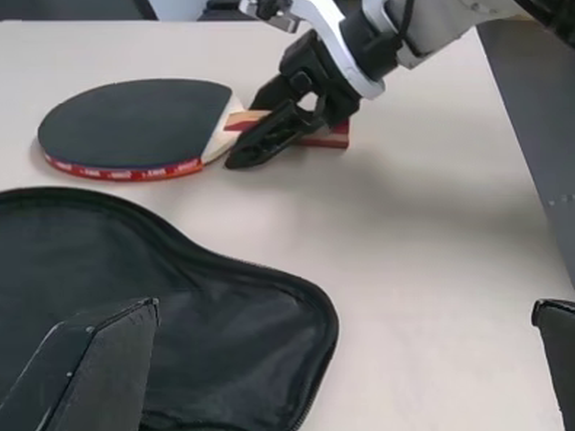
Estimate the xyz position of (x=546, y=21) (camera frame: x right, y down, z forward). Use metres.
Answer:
(0.140, -0.105, 0.315)

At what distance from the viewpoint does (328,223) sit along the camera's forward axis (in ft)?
1.236

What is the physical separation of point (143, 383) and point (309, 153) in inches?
14.40

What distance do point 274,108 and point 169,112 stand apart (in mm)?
113

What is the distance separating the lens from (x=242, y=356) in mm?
279

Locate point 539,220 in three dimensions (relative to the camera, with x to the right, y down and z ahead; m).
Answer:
(0.164, 0.004, 0.369)

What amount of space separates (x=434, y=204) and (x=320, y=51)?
0.126 metres

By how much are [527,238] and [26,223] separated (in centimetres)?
31.9

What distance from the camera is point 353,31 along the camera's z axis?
1.227 ft

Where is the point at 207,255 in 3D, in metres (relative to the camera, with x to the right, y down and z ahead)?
(-0.047, 0.024, 0.339)

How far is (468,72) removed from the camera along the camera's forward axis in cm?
56.0

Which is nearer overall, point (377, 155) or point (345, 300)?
point (345, 300)

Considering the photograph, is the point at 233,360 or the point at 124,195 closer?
the point at 233,360

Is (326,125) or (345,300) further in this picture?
(326,125)

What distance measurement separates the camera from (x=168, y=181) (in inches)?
16.82

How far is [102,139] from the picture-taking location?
463 millimetres

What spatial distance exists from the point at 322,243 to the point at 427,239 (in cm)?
6.6

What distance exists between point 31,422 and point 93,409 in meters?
0.011

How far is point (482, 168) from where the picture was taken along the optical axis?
0.423 m

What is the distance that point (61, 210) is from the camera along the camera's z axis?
1.257 feet

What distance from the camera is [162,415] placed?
0.811 ft
